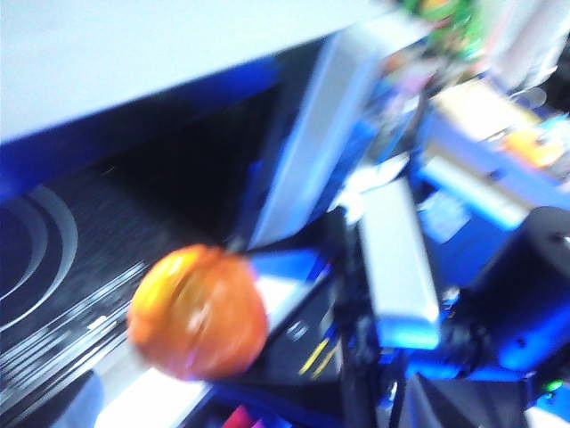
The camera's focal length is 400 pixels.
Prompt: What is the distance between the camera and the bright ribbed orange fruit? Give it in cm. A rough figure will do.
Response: That's 20 centimeters.

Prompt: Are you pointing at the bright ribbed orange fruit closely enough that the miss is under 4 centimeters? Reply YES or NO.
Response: NO.

